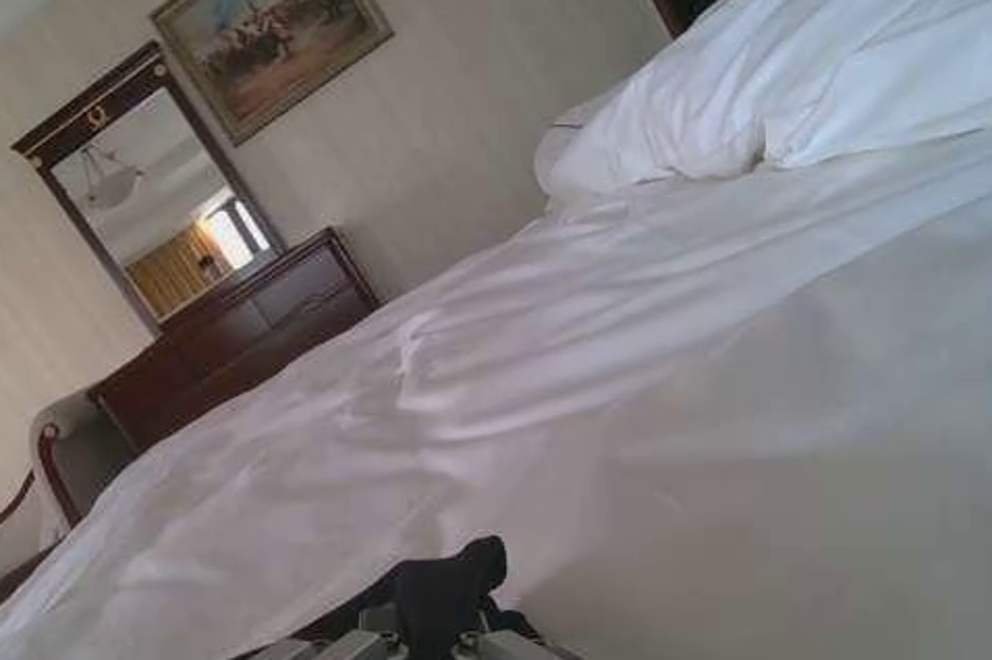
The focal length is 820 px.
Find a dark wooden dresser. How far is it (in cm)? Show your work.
Position in the image: (270, 310)
Endpoints: (108, 415), (353, 262)
Size in pixels = √((353 − 108)² + (415 − 262)²) = 289 px
Actual size ≈ 114.3 cm
Depth = focal length × actual size ÷ size in pixels = 820 × 114.3 ÷ 289 = 324.3 cm
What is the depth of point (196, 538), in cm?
64.9
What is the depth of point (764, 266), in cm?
41.6
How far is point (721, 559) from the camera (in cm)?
23.2
